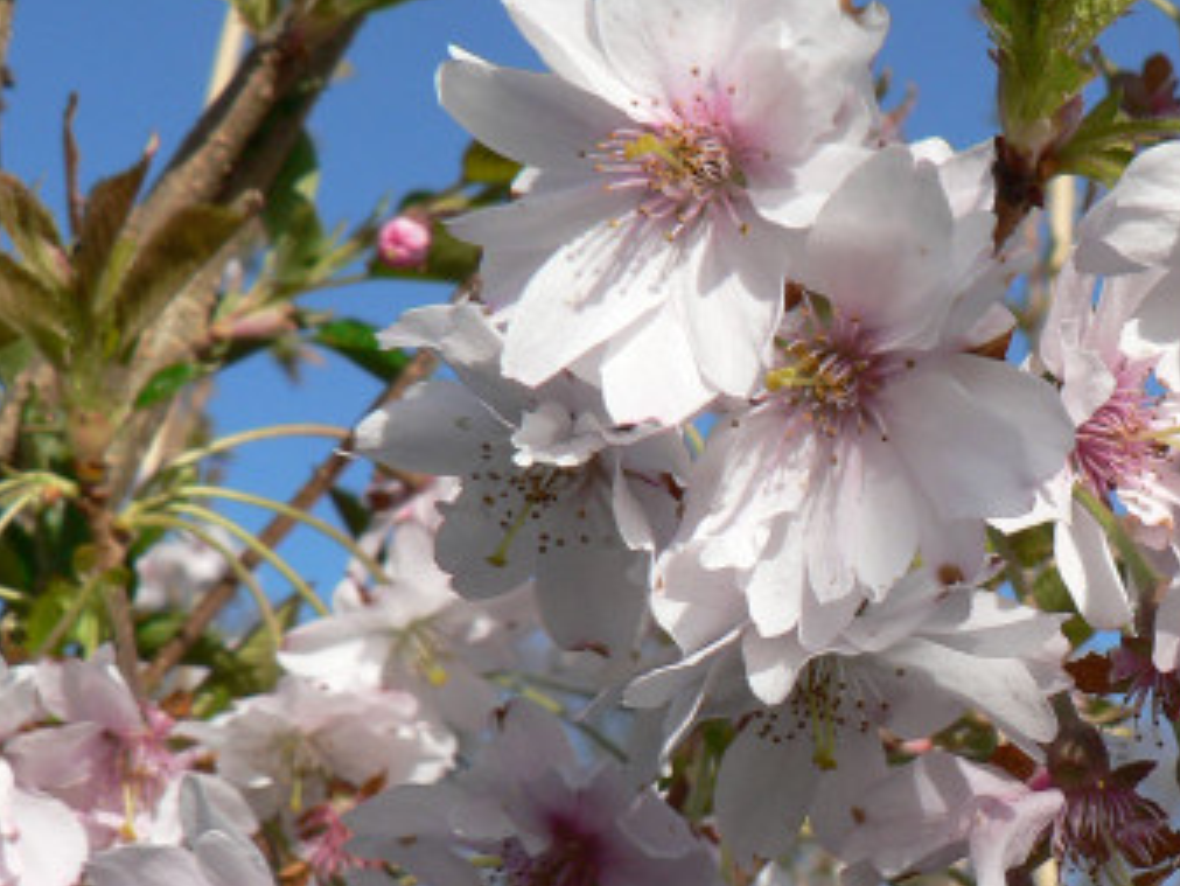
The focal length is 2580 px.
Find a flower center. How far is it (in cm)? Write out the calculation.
Location: (674, 169)
Edges: (593, 152), (744, 187)
Size in the image = √((744 - 593)² + (187 - 152)²) = 155 px
True size ≈ 1.4 cm
Depth = focal length · true size / size in the image = 2580 · 1.4 / 155 = 23.3 cm
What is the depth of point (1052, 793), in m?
0.247
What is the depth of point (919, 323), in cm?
22.5
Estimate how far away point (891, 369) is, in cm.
23.4
